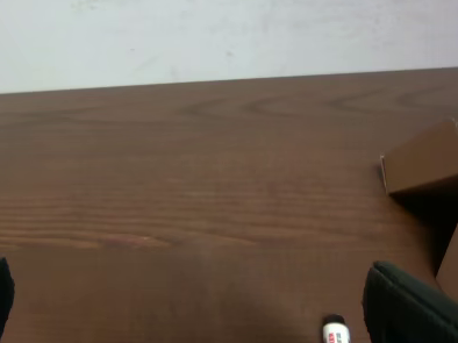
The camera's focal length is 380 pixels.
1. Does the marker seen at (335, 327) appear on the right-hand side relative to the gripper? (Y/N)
Y.
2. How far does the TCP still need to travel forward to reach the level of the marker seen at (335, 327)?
~9 cm.
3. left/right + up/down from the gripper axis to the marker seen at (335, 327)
Right 10 cm, down 14 cm.
